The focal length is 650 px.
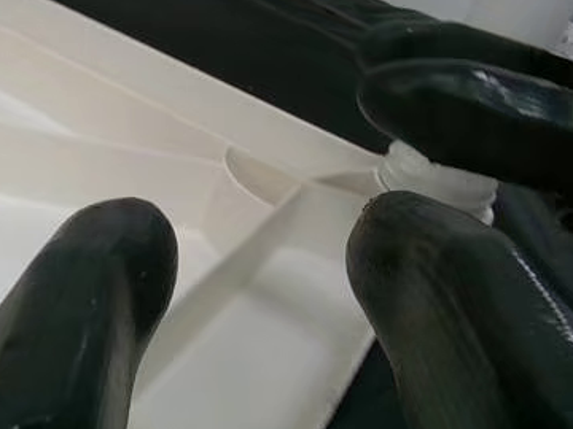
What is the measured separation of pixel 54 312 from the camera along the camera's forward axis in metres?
0.063

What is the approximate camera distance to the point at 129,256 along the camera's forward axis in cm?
7.7

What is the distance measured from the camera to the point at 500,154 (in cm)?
18.7

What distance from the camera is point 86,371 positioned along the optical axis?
58mm

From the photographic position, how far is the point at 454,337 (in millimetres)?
71

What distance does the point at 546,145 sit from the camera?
18.2 cm

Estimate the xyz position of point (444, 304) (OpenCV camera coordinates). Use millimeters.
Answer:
(17, 10, 74)

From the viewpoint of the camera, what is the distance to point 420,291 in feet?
0.259

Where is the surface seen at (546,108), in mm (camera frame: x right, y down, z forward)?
(69, -29, 178)

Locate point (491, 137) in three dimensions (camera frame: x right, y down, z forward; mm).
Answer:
(56, -22, 184)

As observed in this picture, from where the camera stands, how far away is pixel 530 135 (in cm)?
18.1

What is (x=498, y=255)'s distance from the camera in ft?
0.246

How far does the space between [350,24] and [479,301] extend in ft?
1.984
